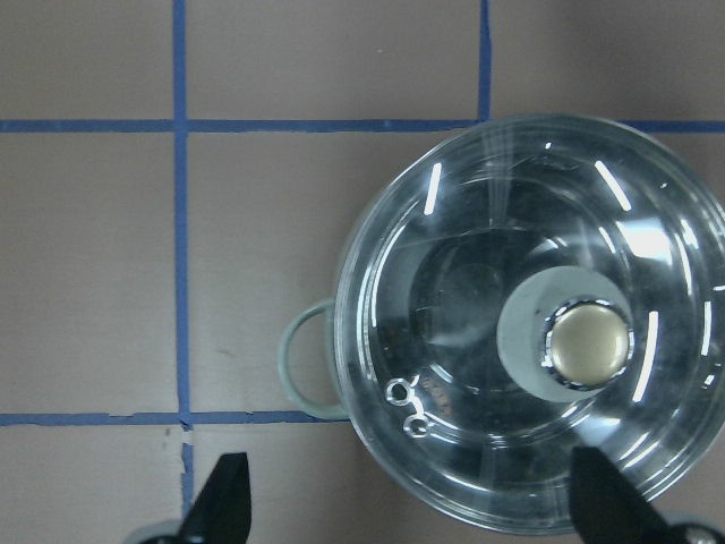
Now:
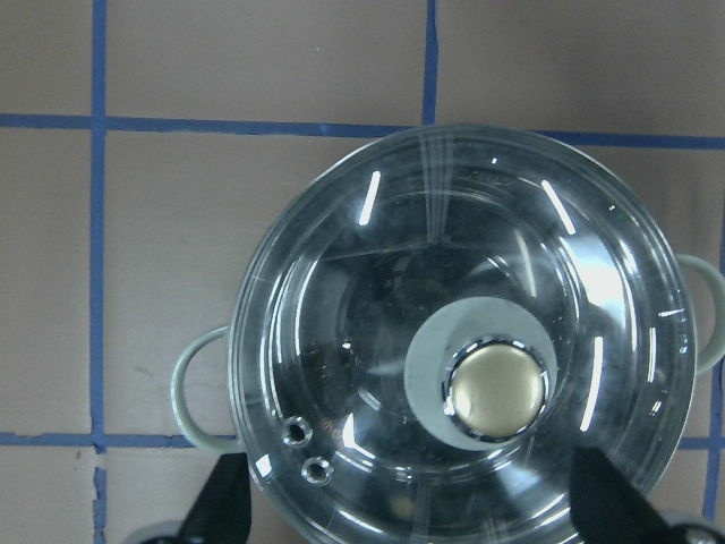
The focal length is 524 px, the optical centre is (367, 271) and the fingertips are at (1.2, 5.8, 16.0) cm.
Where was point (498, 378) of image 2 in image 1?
[589, 334]
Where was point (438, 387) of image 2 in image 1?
[533, 345]
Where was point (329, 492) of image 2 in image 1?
[422, 450]
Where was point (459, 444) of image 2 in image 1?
[550, 397]
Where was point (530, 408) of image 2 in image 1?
[618, 359]
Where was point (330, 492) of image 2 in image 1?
[423, 450]
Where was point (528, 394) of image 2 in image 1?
[617, 346]
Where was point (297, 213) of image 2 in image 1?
[388, 201]
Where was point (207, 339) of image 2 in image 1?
[308, 315]
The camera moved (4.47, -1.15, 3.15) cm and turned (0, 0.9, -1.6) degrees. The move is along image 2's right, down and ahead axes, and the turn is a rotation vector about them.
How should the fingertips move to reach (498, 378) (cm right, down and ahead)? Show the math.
Same point in image 1: (589, 334)
Lens distortion: small
With the camera's turn undone = (589, 334) rotated by (0, -0.9, 1.6) degrees = (578, 340)
Disparity in x = 578 - 498 = 80 px
Pixels from centre = 578 - 367 = 211 px
Depth = (focal length * move right - pixels from centre * move ahead) / disparity = (524 * 4.47 - 211 * 3.15) / 80 = (2342.28 - 664.65) / 80 = 1677.63 / 80 = 21.0 cm
Right of the camera = (x - centre x) * depth / focal length = (498 - 367) * 21.0 / 524 = 5.2 cm
Down from the camera = (y - centre y) * depth / focal length = (378 - 271) * 21.0 / 524 = 4.3 cm
From the fingertips = (right, down, depth) - fingertips = (5.2, 4.3, 21.0) - (1.2, 5.8, 16.0) = (4.0, -1.5, 5.0) cm
Would closing now pinch that exact spot? no
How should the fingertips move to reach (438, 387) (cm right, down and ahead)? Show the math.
Same point in image 1: (533, 345)
Lens distortion: small
With the camera's turn undone = (533, 345) rotated by (0, -0.9, 1.6) degrees = (522, 349)
Disparity in x = 522 - 438 = 84 px
Pixels from centre = 522 - 367 = 155 px
Depth = (focal length * move right - pixels from centre * move ahead) / disparity = (524 * 4.47 - 155 * 3.15) / 84 = (2342.28 - 488.25) / 84 = 1854.03 / 84 = 22.1 cm
Right of the camera = (x - centre x) * depth / focal length = (438 - 367) * 22.1 / 524 = 3.0 cm
Down from the camera = (y - centre y) * depth / focal length = (387 - 271) * 22.1 / 524 = 4.9 cm
From the fingertips = (right, down, depth) - fingertips = (3.0, 4.9, 22.1) - (1.2, 5.8, 16.0) = (1.8, -0.9, 6.1) cm
Would closing now pinch that exact spot? no
